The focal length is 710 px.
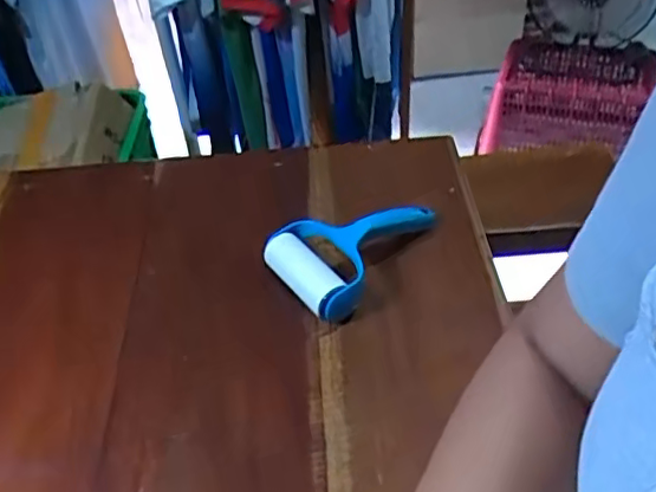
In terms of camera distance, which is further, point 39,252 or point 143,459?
point 39,252

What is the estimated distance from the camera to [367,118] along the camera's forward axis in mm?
1468

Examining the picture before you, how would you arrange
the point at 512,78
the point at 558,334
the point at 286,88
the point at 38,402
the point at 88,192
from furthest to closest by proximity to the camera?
the point at 512,78, the point at 286,88, the point at 88,192, the point at 38,402, the point at 558,334

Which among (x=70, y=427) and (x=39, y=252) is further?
(x=39, y=252)

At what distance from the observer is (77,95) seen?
1179 millimetres

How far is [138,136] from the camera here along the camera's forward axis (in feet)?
3.916

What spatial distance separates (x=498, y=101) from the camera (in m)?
2.094

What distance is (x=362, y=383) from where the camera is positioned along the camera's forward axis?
64.3 cm

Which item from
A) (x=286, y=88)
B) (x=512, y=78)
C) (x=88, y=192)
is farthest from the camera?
(x=512, y=78)

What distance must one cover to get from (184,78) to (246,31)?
26.4cm

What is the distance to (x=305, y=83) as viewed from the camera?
1.398m

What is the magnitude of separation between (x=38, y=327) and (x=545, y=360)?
0.537 m

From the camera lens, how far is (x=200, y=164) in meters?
0.912

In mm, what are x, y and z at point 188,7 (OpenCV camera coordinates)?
(-249, -425, 1270)

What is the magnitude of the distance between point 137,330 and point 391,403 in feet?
0.928

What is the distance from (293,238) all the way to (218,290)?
12.9 centimetres

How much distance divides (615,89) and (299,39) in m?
1.188

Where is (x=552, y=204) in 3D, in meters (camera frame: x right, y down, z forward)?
(0.429, -0.080, 1.335)

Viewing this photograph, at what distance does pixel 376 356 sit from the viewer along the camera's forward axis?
0.664m

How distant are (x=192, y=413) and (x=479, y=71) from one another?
229.8 centimetres

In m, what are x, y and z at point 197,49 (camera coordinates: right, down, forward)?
(-0.261, -0.396, 1.432)

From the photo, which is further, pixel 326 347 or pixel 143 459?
pixel 326 347

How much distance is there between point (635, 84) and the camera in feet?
6.873
